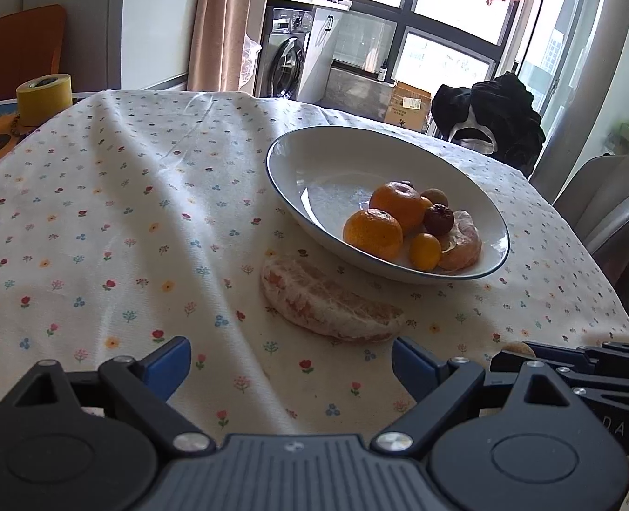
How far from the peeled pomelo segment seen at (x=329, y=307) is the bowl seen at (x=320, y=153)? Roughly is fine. approx. 0.18 m
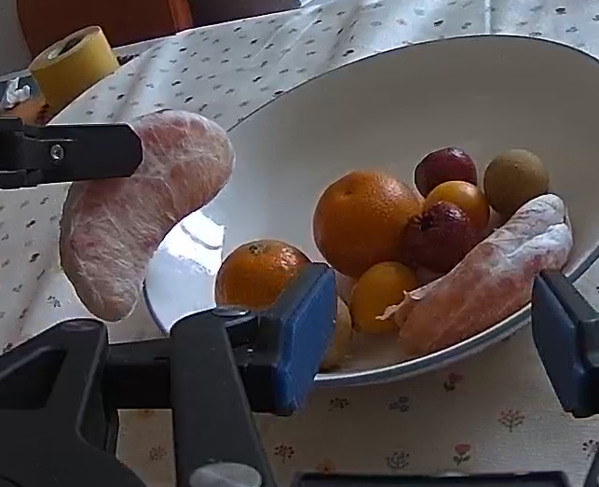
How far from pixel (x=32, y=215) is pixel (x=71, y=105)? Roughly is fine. approx. 0.14 m
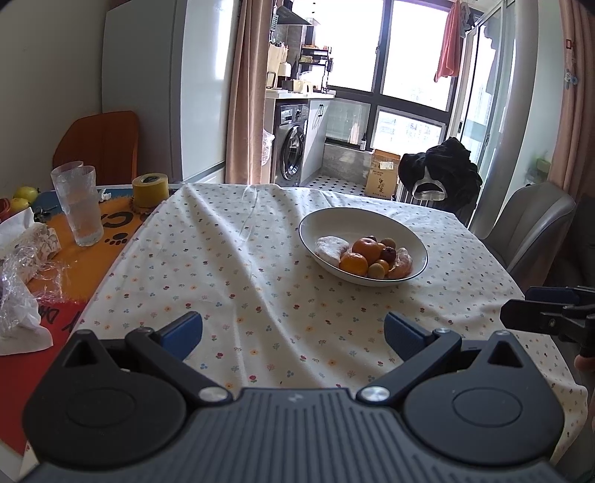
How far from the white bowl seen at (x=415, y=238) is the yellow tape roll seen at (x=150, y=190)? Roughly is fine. approx. 0.51 m
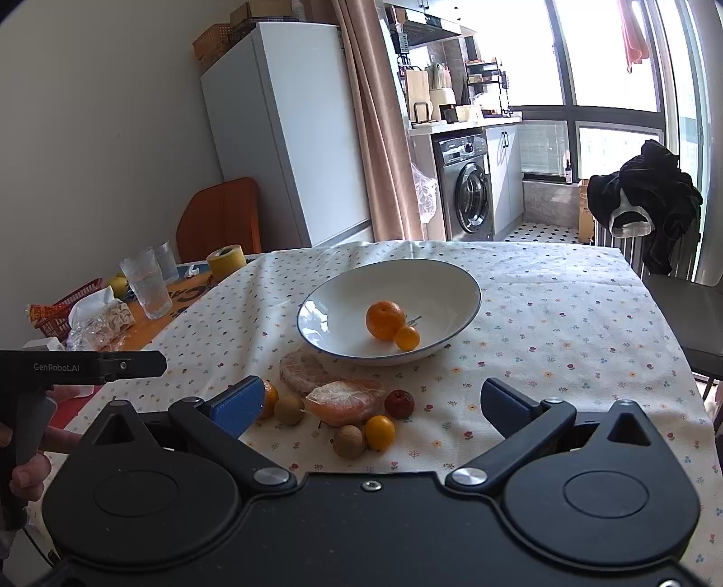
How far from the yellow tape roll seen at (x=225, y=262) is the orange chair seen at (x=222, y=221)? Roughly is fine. approx. 0.69 m
